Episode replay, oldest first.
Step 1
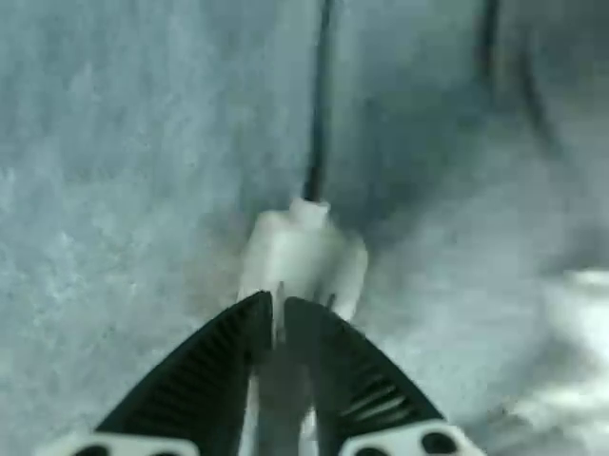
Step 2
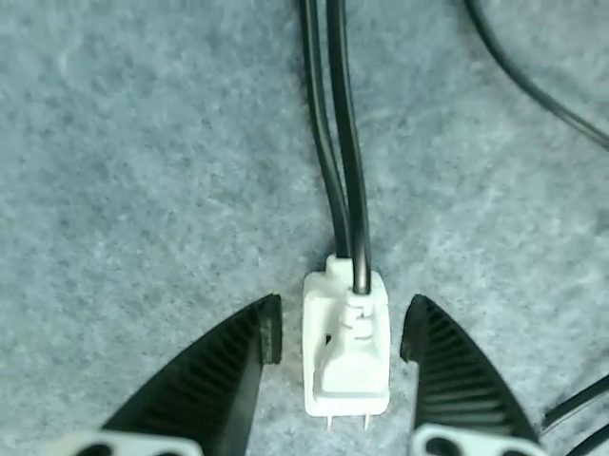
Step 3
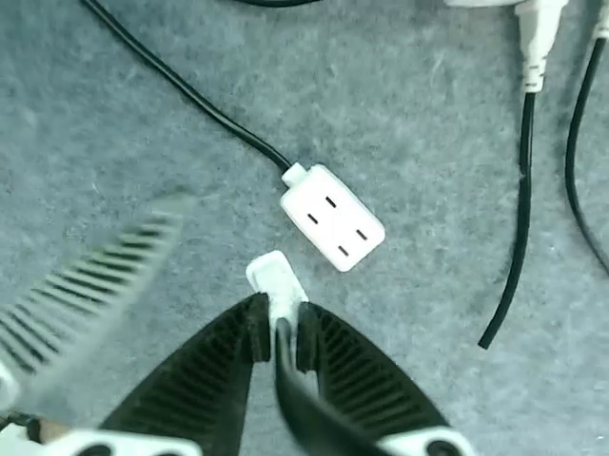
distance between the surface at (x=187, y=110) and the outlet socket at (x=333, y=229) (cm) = 9.2
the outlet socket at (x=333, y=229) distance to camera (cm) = 20.3
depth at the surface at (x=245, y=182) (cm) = 21.8
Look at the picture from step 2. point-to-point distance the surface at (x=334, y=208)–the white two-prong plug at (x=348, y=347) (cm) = 4.4
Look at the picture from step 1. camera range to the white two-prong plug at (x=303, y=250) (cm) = 10.7
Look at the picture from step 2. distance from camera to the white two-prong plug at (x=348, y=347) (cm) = 13.5
